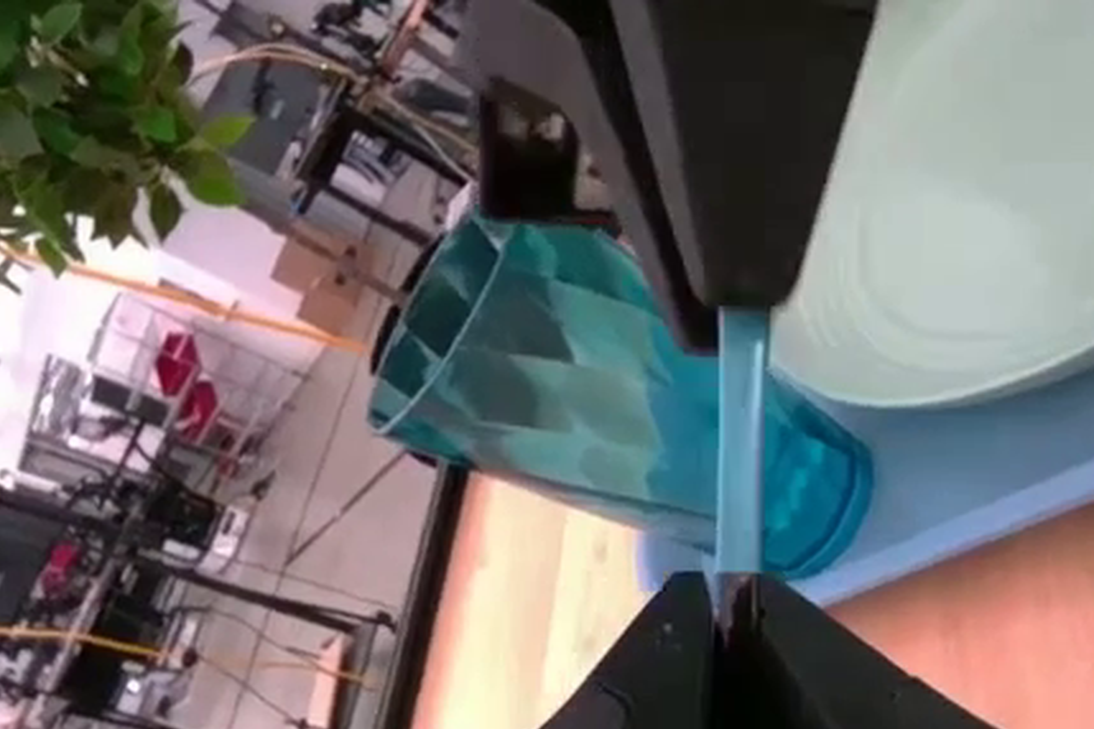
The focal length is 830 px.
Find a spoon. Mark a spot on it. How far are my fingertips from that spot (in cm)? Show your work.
Where the fingertips would meet: at (725, 612), depth ~ 11.0 cm
Spoon: at (738, 437), depth ~ 9.7 cm
Ahead = object depth - fingertip depth = 9.7 - 11.0 = -1.3 cm
Right of the fingertips ~ 0.0 cm
Down from the fingertips ~ -2.3 cm
Straight-line distance = sqrt(ahead**2 + right**2 + down**2) = sqrt((-1.3)**2 + 0.0**2 + (-2.3)**2) = 2.6 cm
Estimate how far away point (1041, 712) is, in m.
0.214
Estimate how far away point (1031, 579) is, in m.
0.233
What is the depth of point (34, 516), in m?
3.682
